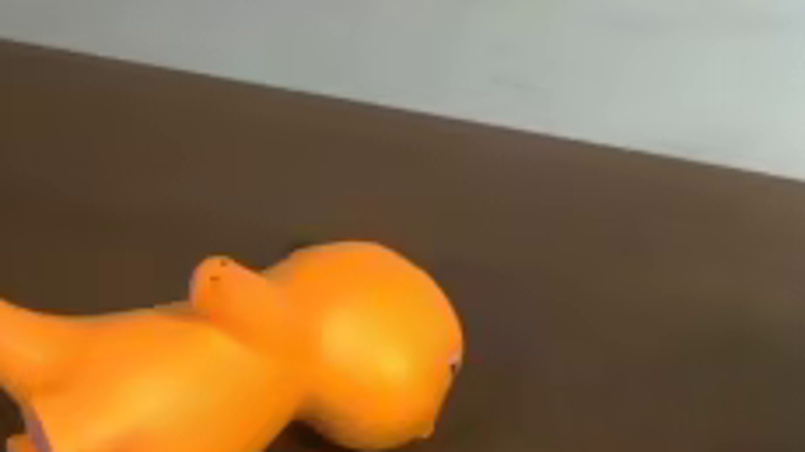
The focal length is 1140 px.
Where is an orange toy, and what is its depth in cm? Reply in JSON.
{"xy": [162, 390], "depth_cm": 30.6}
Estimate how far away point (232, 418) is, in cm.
32.1
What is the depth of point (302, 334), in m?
0.334
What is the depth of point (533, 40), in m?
0.604
